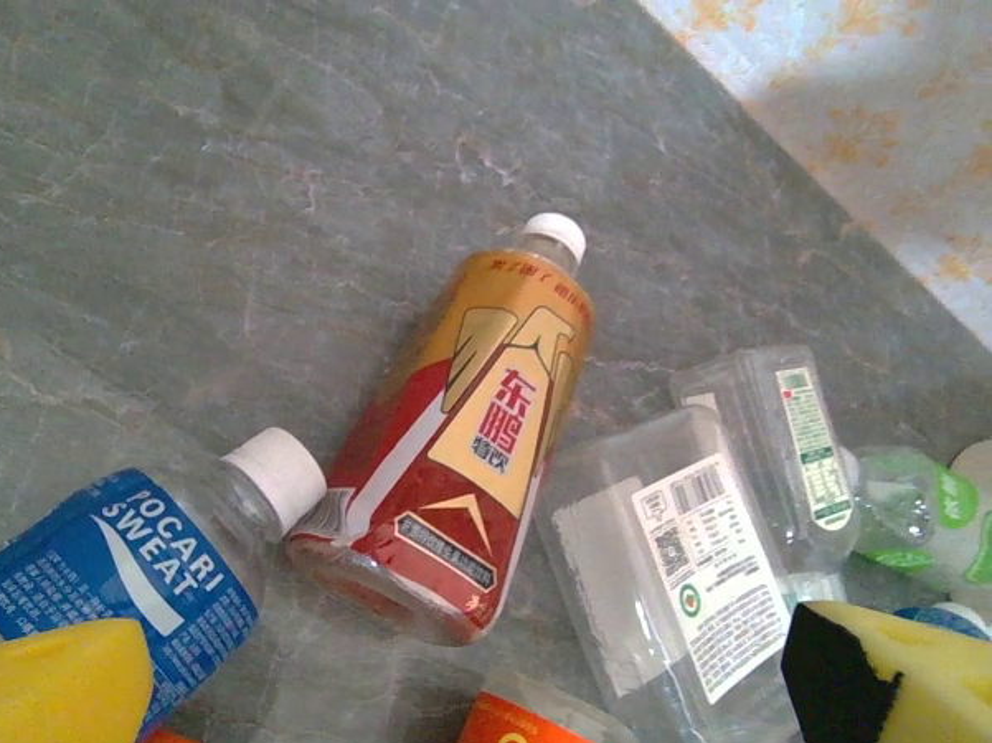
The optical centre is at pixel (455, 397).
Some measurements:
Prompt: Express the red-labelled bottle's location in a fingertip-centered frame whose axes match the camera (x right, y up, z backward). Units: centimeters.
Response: (-1.3, -0.6, -9.8)

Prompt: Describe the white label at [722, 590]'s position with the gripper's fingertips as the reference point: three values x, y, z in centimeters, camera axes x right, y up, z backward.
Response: (10.7, -4.4, -17.0)

